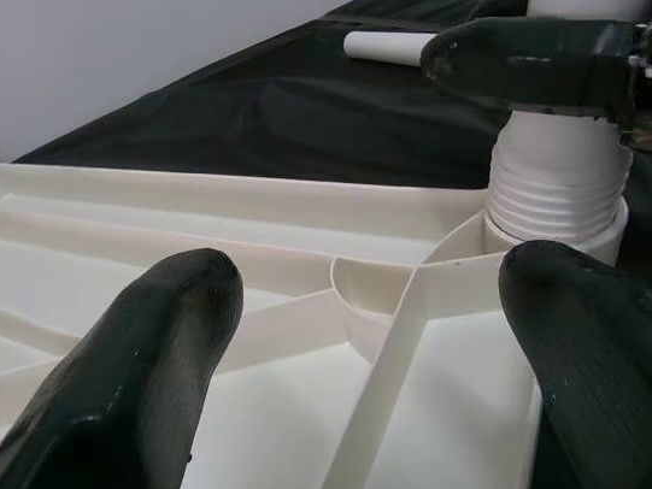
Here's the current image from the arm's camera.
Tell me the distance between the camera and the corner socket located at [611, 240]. It's 19.1 cm away.
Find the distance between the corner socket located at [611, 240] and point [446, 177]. Best guess: 11.5 cm.
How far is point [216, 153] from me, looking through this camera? 37.7 cm from the camera.
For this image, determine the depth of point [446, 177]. Roughly 29.2 cm from the viewpoint.
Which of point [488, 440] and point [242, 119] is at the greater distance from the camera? My answer is point [242, 119].
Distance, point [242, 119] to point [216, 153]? They're about 5.4 cm apart.
